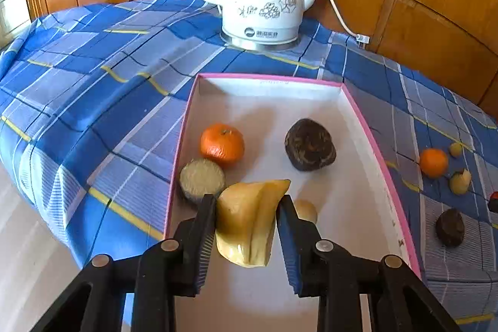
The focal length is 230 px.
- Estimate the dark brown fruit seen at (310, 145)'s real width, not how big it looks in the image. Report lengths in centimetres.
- Approx. 4.6 centimetres
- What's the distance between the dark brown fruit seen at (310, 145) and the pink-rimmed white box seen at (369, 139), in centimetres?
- Approx. 7.1 centimetres
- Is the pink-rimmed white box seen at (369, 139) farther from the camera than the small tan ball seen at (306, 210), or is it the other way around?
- The pink-rimmed white box
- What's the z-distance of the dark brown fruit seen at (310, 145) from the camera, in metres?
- Approx. 0.206 metres
